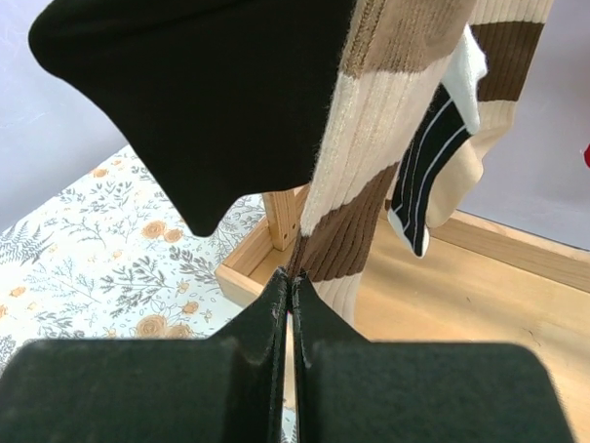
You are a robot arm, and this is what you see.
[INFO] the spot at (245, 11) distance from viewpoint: 25.7 centimetres
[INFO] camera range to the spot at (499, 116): 31.9 centimetres
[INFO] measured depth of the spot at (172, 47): 24.7 centimetres
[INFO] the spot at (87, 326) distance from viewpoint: 50.1 centimetres
